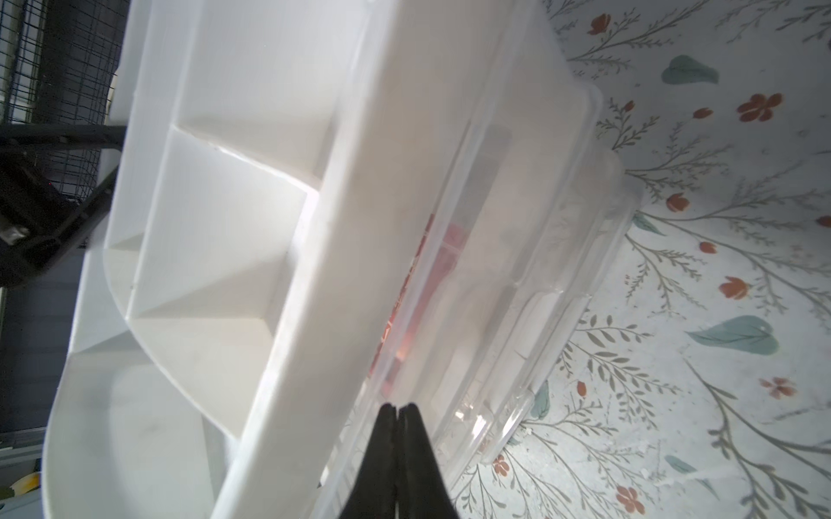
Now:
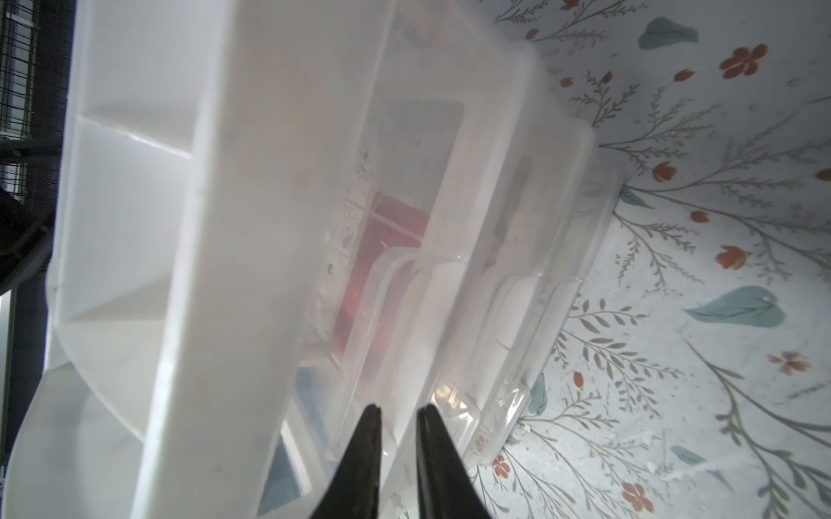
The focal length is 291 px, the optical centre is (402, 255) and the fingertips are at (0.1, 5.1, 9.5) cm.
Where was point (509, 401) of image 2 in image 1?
[513, 405]
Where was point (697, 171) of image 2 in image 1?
[709, 205]
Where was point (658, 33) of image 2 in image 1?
[681, 70]
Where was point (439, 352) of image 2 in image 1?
[473, 363]
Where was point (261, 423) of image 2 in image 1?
[331, 427]
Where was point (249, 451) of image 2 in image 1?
[317, 452]
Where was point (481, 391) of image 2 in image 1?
[495, 396]
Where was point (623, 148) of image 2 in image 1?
[639, 176]
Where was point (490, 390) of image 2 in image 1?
[504, 396]
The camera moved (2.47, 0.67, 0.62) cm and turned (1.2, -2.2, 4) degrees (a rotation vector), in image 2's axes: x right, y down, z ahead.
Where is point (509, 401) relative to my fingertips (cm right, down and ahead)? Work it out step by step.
Same point in image 1: (513, 405)
Lens distortion: small
Without the rotation = (513, 405) rotated by (-1.2, 2.2, -4) degrees = (538, 407)
Disparity in x = 538 - 509 = 29 px
Pixels from centre = 538 - 402 = 136 px
Depth = (focal length * move right - pixels from centre * move ahead) / disparity = (291 * 2.47 - 136 * 0.62) / 29 = (718.77 - 84.32) / 29 = 634.45 / 29 = 21.9 cm
Right of the camera: about 8.1 cm
Down from the camera: about 10.3 cm
From the fingertips = (right, down, depth) - fingertips = (8.1, 10.3, 21.9) - (0.1, 5.1, 9.5) = (8.0, 5.2, 12.4) cm
Between the fingers? no
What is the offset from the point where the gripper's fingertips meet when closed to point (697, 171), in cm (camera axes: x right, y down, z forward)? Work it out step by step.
Same point in image 1: (709, 205)
Lens distortion: small
Without the rotation = (709, 205) rotated by (-1.2, 2.2, -4) degrees = (728, 187)
Disparity in x = 728 - 697 = 31 px
Pixels from centre = 728 - 402 = 326 px
Depth = (focal length * move right - pixels from centre * move ahead) / disparity = (291 * 2.47 - 326 * 0.62) / 31 = (718.77 - 202.12) / 31 = 516.65 / 31 = 16.7 cm
Right of the camera: about 17.0 cm
Down from the camera: about -4.5 cm
From the fingertips = (right, down, depth) - fingertips = (17.0, -4.5, 16.7) - (0.1, 5.1, 9.5) = (16.9, -9.6, 7.2) cm
Between the fingers? no
